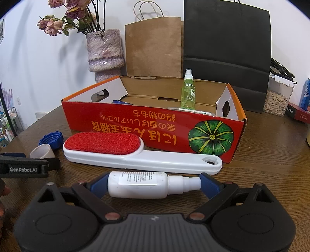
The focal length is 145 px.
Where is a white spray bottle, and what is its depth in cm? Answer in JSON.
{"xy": [143, 185], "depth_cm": 12.2}
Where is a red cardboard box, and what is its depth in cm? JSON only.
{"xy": [135, 124], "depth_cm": 20.7}
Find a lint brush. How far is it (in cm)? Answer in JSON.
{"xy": [135, 153], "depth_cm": 18.1}
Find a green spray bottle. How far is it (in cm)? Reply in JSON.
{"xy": [187, 91], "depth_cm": 30.8}
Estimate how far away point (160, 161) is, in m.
0.172
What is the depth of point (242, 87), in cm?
32.9
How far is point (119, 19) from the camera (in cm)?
40.1
